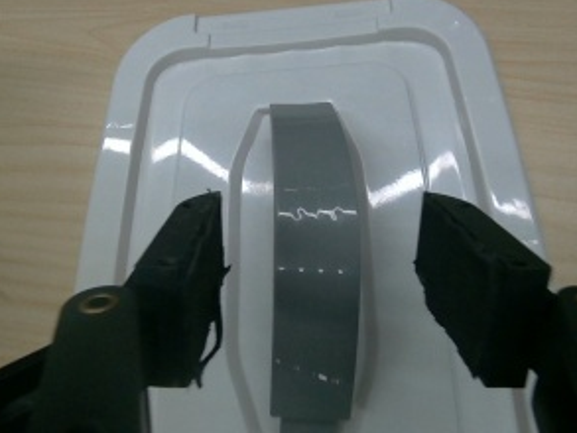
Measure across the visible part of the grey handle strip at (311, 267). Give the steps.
Real size ≈ 2.5 cm
Edge pixels: (274, 267), (361, 267)
Size in the image = 361 - 274 = 87 px
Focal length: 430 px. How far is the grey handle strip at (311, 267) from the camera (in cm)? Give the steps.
Depth = focal length × real size / size in the image = 430 × 2.5 / 87 = 12.4 cm
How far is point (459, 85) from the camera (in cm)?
18.1
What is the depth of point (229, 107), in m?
0.19
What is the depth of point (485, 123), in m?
0.17
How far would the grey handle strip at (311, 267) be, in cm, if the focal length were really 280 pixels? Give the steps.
Depth = focal length × real size / size in the image = 280 × 2.5 / 87 = 8.0 cm
